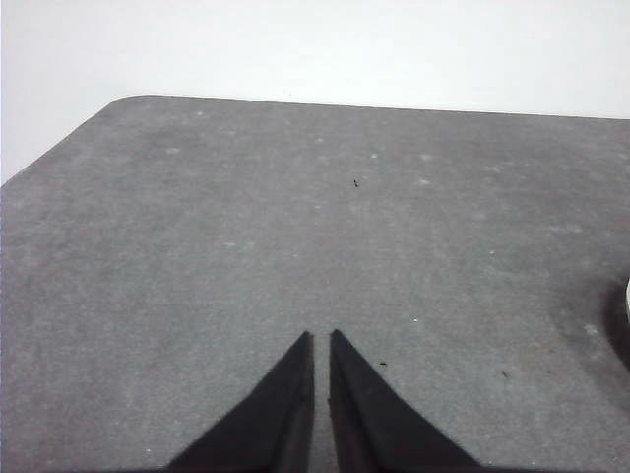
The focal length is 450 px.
What depth does the camera see pixel <6, 137> at in cm?
Answer:
71.9 centimeters
What depth does the camera see pixel <235, 269> at in cm?
Answer:
33.8 centimeters
What depth does the camera see pixel <328, 360> at in cm?
Answer:
26.9 centimeters
What depth does the camera see pixel <154, 427> at in cm?
Answer:
22.7 centimeters
What depth does the camera see pixel <200, 231> at in cm?
Answer:
38.0 centimeters
What depth does the camera see pixel <353, 206> at in cm?
Answer:
43.2 centimeters
For this image, determine the depth of pixel <556, 457>. In cm, please.
Answer:
22.6 centimeters
